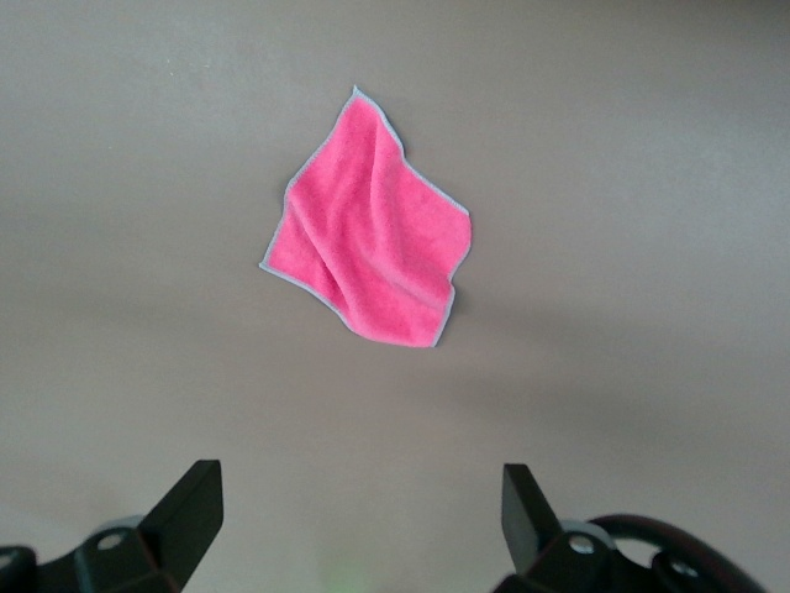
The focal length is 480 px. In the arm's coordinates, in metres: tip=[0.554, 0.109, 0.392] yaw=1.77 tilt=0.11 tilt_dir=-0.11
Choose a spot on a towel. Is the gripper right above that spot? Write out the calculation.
Towel: at (372, 237)
Going straight down, the gripper lands at: (396, 278)
Error right in the picture ≈ -0.027 m
Error up in the picture ≈ 0.045 m
Picture right, in the arm's axes = (cos(yaw), sin(yaw)) = (cos(1.77), sin(1.77)) = (-0.198, 0.980)
Picture up, in the arm's axes = (-sin(yaw), cos(yaw)) = (-0.980, -0.198)
Move = error right × picture right + error up × picture up = -0.027 × (-0.198, 0.980) + 0.045 × (-0.980, -0.198) = (-0.039, -0.035) m
Goal = tip + move = (0.554, 0.109) + (-0.039, -0.035) = (0.515, 0.074) m
Length of the move = √((-0.039)² + (-0.035)²) = 0.052 m
Lined up (within 0.02 m)? 0.052 ≥ 0.02, so no
